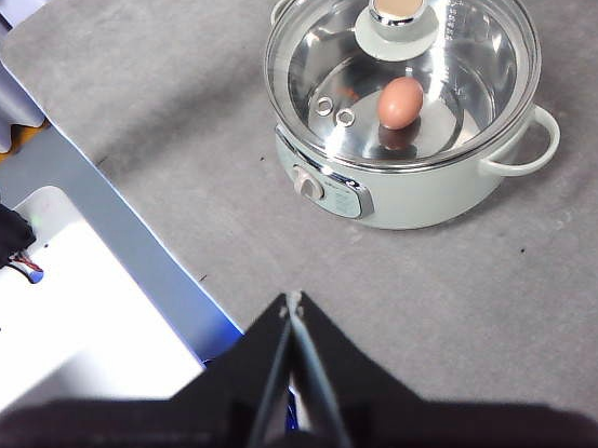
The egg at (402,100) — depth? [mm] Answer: It's 481 mm away.
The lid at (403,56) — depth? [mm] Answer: It's 402 mm away.
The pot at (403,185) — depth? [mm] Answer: It's 409 mm away.
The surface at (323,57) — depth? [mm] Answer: It's 522 mm away.
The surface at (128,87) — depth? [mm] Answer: It's 662 mm away.
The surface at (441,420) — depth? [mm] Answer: It's 56 mm away.
